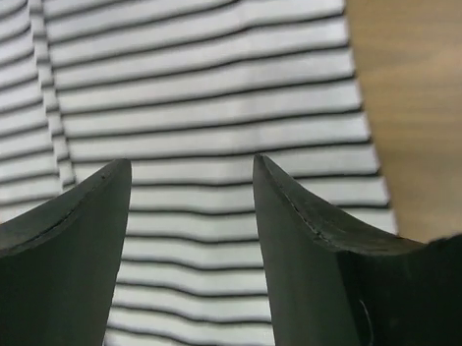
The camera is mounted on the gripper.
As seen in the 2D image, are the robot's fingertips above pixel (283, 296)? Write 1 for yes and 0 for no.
1.
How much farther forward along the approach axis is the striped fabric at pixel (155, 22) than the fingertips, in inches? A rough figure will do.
Only counting the approach direction, the striped fabric at pixel (155, 22) is forward of the fingertip plane by 5 inches.
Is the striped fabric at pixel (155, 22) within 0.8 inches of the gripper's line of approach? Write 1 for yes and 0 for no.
0
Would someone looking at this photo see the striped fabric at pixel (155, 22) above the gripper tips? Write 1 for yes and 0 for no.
1.
